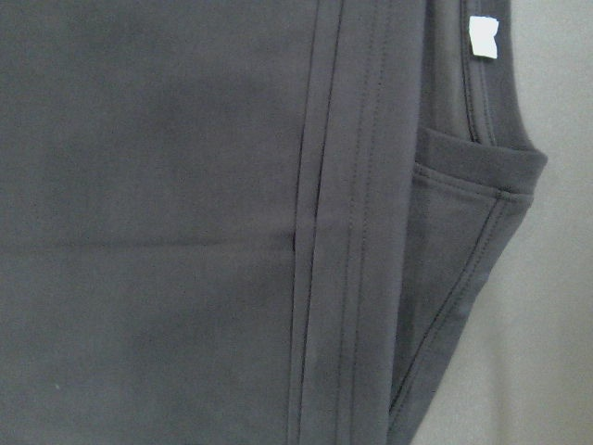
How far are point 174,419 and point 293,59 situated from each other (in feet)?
0.541

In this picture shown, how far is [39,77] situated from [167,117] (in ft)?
0.198

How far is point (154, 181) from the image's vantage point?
0.618 ft

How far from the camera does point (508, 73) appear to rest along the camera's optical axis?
19.1 cm

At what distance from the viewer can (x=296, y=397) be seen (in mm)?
184

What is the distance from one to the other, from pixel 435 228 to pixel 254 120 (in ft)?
0.305

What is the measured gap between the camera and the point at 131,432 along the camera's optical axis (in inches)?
7.15

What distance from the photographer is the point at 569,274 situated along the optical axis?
7.36 inches

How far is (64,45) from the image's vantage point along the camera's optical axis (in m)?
0.192

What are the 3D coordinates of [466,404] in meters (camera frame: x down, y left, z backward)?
(0.079, -0.072, -0.184)

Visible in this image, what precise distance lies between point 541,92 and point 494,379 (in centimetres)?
12.9

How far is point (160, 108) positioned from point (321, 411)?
5.87 inches

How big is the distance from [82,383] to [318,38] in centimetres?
18.2

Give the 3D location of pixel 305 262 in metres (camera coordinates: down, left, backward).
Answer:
(0.018, -0.003, -0.187)

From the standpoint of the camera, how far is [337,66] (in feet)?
0.628

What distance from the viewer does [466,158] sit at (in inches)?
7.44

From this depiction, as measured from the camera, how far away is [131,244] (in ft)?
0.612

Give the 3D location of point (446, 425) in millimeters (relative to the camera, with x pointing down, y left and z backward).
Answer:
(87, -64, -183)
